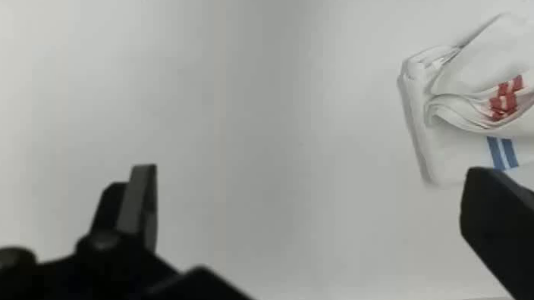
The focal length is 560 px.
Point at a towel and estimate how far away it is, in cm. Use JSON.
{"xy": [500, 107], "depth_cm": 57.4}
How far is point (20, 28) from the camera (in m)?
0.62
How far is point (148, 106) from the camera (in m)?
0.66
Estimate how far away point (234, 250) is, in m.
0.72
